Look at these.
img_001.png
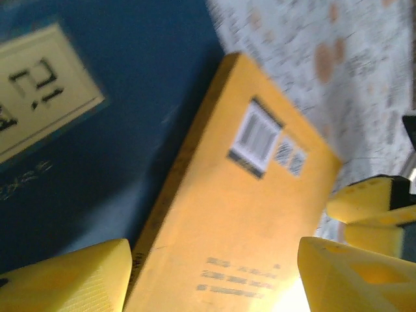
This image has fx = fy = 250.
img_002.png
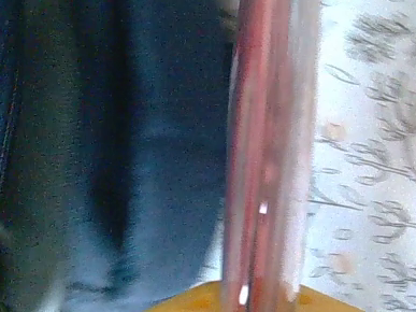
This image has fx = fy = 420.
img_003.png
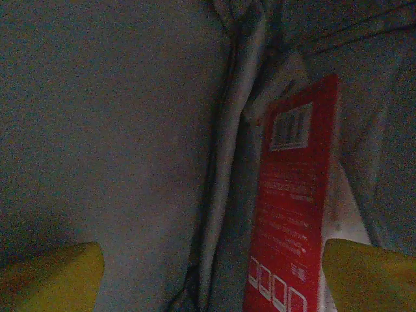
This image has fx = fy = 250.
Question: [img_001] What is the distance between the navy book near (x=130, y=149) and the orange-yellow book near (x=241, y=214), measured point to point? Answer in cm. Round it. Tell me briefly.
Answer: Somewhere around 7 centimeters.

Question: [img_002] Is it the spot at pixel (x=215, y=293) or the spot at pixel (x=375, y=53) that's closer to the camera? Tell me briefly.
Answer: Going with the spot at pixel (x=215, y=293).

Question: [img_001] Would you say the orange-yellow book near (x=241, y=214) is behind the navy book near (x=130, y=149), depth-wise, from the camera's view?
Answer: Yes

